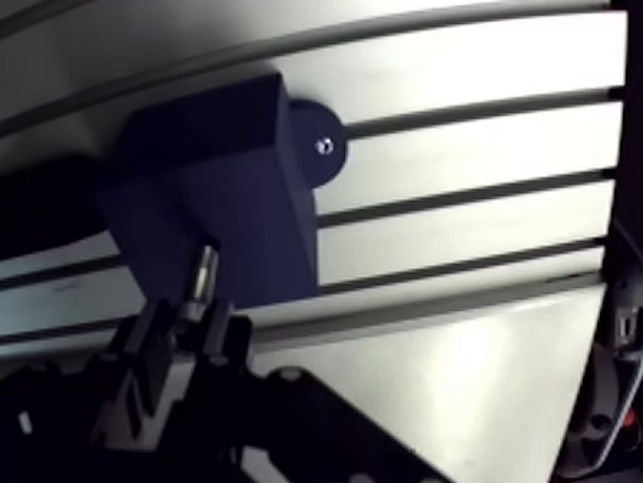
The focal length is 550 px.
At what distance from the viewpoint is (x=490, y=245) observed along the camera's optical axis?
0.311 m

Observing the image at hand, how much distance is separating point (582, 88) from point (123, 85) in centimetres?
22.8

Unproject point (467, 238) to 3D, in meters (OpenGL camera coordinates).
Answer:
(0.084, 0.002, -0.307)

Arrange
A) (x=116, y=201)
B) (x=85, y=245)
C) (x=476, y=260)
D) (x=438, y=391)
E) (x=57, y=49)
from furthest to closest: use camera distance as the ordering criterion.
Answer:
(x=438, y=391) → (x=476, y=260) → (x=85, y=245) → (x=57, y=49) → (x=116, y=201)

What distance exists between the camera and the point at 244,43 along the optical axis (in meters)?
0.235

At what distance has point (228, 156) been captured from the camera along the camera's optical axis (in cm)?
19.1

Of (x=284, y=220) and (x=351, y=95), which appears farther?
(x=351, y=95)

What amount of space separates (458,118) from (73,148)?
196 millimetres

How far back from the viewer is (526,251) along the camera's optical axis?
1.053ft

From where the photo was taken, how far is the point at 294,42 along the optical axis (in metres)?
0.240

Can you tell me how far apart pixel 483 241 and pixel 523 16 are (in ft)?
0.433

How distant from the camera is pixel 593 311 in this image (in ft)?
1.090

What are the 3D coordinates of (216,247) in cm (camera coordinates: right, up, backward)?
(-4.1, -0.2, -21.1)

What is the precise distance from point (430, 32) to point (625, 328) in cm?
24.8

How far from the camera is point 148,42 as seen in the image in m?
0.229

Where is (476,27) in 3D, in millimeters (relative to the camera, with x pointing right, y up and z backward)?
(71, 98, -231)

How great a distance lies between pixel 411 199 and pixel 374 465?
21.2 centimetres

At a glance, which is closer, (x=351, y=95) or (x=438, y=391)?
(x=351, y=95)

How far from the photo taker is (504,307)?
331 mm

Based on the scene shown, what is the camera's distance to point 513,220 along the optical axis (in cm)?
30.0

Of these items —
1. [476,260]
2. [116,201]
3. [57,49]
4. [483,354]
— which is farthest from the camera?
[483,354]

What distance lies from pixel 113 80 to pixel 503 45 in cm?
18.6

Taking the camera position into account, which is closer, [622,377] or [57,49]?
[57,49]
